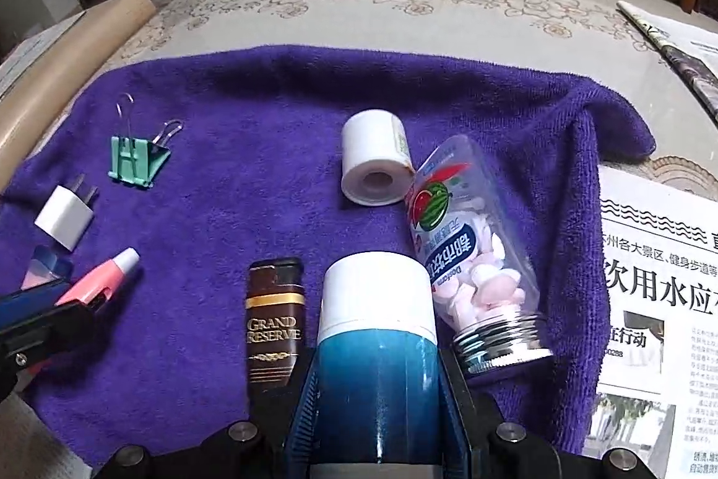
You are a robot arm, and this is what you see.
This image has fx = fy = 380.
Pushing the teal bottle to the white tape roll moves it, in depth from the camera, farther
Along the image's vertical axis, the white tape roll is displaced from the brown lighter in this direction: up.
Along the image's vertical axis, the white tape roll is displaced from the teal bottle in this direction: up.
